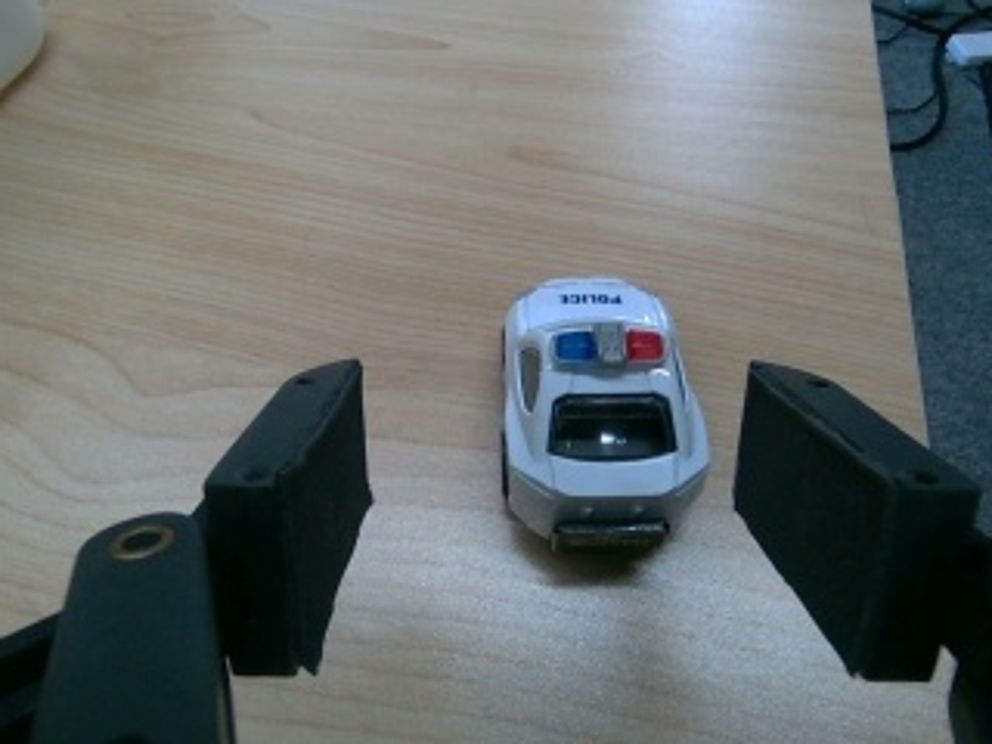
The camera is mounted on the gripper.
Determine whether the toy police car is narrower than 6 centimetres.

Yes

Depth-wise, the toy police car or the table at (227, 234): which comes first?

The toy police car

